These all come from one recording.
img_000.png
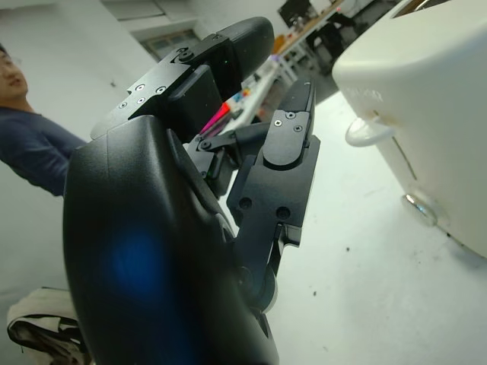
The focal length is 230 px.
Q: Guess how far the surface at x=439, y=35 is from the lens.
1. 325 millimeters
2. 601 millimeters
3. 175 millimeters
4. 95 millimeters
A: 4
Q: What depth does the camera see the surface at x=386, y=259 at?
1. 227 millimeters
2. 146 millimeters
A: 1
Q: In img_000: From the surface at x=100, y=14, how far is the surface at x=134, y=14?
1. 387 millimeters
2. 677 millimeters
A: 2
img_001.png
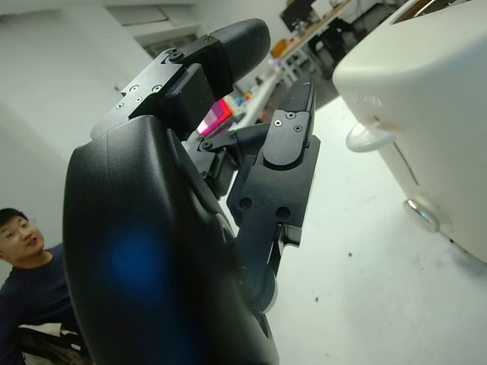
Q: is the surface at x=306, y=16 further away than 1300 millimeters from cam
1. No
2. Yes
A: 2
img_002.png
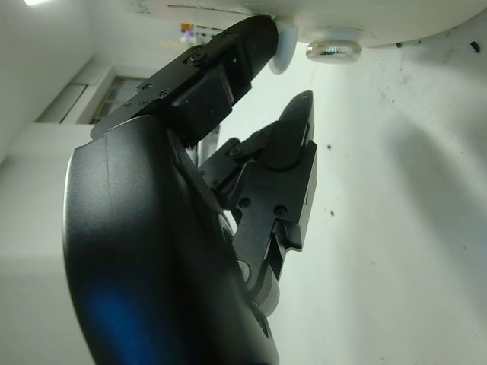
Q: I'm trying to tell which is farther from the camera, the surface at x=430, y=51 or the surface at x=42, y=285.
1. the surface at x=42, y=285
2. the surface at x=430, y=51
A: 1
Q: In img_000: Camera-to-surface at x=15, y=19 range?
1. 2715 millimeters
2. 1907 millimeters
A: 2
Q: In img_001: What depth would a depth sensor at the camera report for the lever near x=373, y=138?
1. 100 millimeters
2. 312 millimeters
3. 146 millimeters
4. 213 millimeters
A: 3
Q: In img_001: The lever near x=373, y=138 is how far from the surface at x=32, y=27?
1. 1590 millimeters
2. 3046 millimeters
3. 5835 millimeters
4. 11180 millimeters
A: 2
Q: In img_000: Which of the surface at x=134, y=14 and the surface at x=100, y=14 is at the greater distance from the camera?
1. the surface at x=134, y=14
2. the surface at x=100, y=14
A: 1
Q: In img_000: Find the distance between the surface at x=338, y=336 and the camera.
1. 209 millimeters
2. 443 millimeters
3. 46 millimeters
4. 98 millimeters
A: 1
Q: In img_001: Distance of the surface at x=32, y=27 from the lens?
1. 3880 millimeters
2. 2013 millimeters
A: 2
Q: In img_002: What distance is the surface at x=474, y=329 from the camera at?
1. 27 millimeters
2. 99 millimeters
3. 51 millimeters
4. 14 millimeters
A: 2
